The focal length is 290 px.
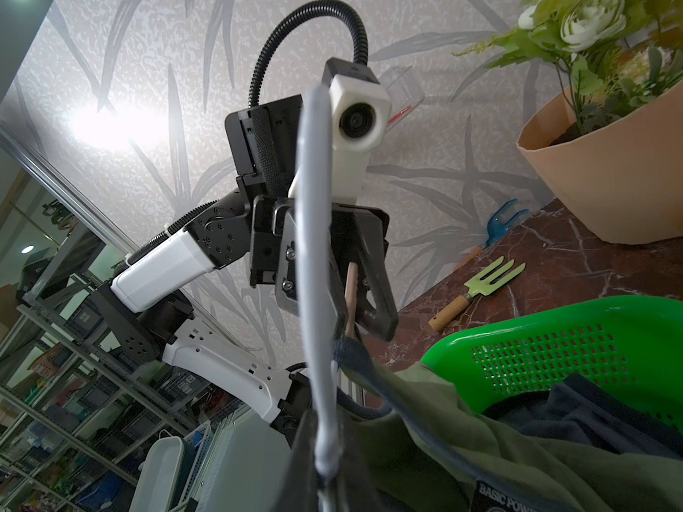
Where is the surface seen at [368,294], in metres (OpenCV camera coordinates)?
(0.020, 0.027, 0.223)

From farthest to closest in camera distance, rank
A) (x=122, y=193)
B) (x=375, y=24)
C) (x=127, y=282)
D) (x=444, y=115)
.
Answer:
(x=122, y=193), (x=444, y=115), (x=375, y=24), (x=127, y=282)

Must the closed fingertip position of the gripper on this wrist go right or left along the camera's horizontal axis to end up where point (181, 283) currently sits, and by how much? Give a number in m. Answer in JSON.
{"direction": "left", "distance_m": 0.189}

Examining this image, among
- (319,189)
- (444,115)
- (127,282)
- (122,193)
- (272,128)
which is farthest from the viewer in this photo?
(122,193)

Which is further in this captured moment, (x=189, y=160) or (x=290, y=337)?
(x=290, y=337)

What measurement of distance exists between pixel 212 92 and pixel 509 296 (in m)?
0.682

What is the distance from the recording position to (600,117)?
1.187 feet

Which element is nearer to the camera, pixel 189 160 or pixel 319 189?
pixel 319 189

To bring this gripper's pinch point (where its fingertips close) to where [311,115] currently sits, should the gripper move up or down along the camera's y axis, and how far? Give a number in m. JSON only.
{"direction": "up", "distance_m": 0.080}

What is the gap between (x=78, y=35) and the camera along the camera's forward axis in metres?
0.554

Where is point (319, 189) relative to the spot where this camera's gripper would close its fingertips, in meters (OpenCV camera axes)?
(0.001, -0.065, -0.032)

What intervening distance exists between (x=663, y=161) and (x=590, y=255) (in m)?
0.154

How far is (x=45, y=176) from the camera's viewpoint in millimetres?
627

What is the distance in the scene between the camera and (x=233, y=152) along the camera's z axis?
0.253 metres

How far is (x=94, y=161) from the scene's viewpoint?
0.640 meters

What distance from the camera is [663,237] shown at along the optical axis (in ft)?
1.278

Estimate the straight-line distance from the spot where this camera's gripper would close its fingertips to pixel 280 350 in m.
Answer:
0.782

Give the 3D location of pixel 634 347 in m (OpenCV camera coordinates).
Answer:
(0.266, 0.078, 0.280)

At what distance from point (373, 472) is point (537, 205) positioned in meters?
0.686

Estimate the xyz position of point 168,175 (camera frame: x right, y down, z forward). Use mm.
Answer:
(-408, -177, 653)

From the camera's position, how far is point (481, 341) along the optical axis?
357 millimetres

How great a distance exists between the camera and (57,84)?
583 millimetres

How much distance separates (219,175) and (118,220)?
0.292 metres

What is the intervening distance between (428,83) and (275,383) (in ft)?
1.973

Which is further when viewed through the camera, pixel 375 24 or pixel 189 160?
pixel 189 160

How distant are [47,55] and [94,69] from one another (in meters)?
0.100

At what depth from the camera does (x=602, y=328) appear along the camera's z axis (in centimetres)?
29.0
